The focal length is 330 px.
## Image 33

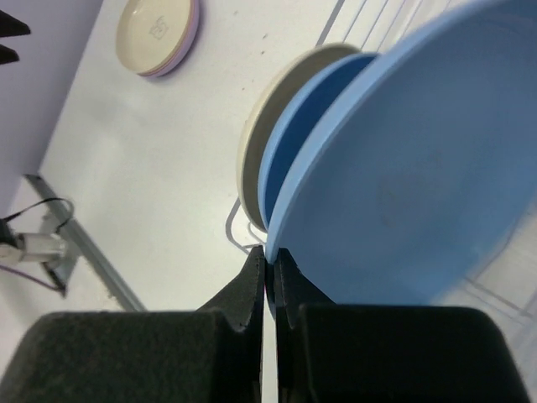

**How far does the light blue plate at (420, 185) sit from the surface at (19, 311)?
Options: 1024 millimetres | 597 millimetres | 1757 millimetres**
1024 millimetres

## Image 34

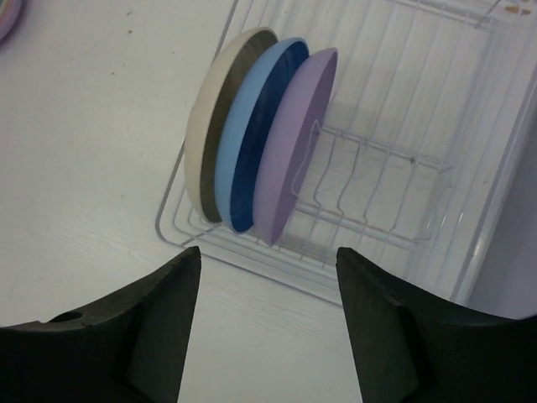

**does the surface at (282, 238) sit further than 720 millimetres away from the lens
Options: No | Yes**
No

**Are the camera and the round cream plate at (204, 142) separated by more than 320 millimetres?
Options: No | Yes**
No

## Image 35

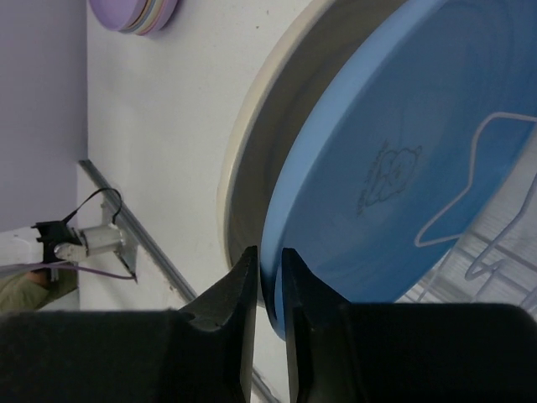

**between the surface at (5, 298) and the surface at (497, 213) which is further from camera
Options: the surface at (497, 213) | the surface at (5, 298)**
the surface at (5, 298)

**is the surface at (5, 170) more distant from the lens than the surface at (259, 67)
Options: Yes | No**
Yes

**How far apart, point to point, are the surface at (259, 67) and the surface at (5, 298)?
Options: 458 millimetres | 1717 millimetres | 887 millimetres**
1717 millimetres

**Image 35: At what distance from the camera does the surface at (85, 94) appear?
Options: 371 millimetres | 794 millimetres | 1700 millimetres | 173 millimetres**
794 millimetres

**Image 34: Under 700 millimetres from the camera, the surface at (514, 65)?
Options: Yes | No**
Yes

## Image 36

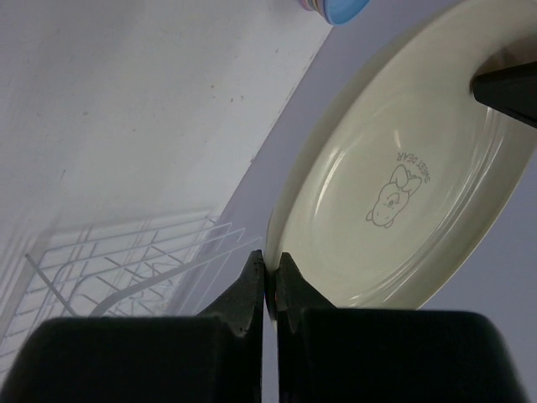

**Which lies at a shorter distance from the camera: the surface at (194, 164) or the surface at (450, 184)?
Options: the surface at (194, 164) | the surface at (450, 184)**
the surface at (450, 184)

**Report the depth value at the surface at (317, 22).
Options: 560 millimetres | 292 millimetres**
560 millimetres

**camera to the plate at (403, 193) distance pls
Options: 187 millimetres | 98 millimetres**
187 millimetres

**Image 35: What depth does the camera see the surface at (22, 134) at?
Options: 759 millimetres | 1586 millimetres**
759 millimetres

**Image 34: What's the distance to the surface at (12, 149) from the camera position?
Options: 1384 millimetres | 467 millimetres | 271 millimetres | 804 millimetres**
467 millimetres

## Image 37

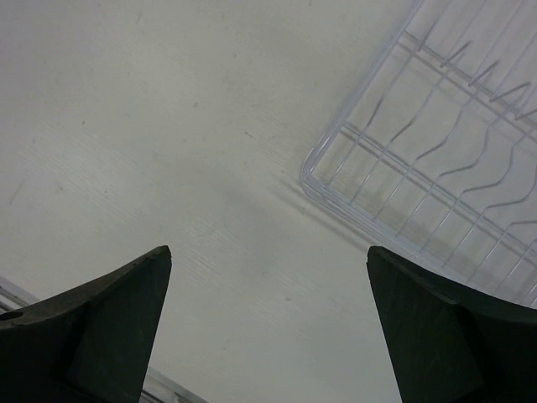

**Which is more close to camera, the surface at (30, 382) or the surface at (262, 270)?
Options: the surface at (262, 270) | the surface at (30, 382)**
the surface at (30, 382)

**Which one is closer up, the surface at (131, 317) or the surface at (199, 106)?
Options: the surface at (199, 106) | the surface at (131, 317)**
the surface at (131, 317)

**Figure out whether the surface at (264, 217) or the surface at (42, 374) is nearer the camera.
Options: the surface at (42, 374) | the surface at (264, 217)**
the surface at (42, 374)

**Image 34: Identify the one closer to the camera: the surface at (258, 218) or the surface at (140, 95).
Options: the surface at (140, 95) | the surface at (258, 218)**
the surface at (258, 218)

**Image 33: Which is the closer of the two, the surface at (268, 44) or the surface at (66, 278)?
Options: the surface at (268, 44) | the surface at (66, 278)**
the surface at (268, 44)

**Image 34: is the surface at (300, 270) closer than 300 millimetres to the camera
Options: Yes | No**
No

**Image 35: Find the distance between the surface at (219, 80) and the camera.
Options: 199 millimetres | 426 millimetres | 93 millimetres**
426 millimetres

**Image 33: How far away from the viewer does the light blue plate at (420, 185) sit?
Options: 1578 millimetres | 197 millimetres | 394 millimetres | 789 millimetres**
197 millimetres

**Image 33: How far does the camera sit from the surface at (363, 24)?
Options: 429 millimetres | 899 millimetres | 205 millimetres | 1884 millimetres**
429 millimetres

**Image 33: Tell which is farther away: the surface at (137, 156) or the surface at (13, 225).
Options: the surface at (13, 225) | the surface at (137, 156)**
the surface at (13, 225)

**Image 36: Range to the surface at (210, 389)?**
31 millimetres

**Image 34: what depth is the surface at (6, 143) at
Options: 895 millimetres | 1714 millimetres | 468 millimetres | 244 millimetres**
468 millimetres

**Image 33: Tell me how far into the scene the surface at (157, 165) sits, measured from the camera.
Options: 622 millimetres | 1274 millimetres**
622 millimetres

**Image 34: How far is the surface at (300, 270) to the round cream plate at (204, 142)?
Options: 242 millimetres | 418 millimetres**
242 millimetres

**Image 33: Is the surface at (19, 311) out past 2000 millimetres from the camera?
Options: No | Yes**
No

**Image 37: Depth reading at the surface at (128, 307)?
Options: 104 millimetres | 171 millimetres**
104 millimetres

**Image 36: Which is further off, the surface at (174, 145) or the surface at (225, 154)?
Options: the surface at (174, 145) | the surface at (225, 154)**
the surface at (225, 154)

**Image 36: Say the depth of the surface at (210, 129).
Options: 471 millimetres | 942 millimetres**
471 millimetres

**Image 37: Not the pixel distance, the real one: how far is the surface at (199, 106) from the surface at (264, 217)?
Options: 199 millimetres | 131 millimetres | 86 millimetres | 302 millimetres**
131 millimetres

